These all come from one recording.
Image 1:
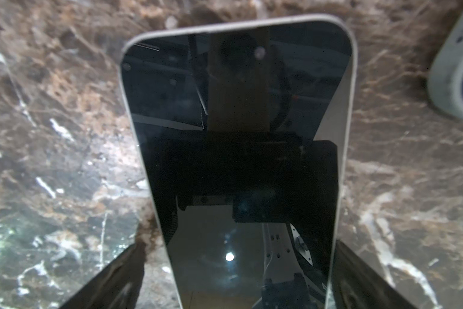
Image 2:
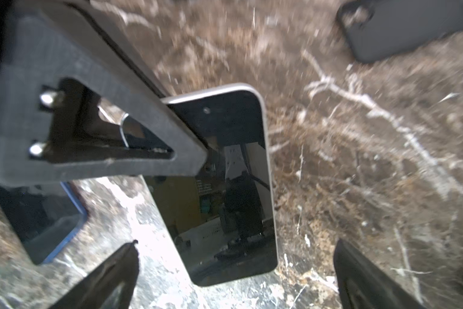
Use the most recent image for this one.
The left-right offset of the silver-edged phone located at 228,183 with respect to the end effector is 0.3 centimeters to the left.
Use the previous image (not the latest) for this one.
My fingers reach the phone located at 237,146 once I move 0.2 centimeters to the right, 5.0 centimeters up and 0.7 centimeters forward.
